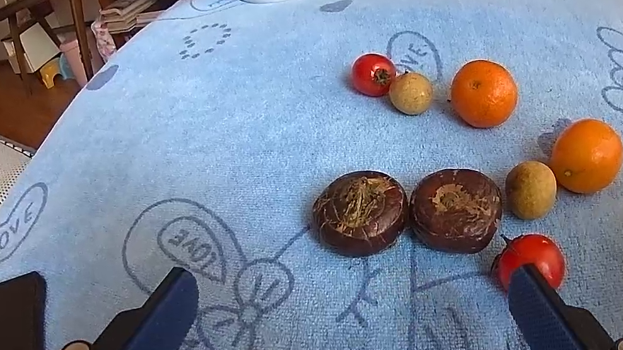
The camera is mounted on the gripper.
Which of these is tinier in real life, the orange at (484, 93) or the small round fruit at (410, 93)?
small round fruit
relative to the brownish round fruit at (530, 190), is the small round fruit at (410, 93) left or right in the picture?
left
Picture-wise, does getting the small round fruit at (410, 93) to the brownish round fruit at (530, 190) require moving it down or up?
down
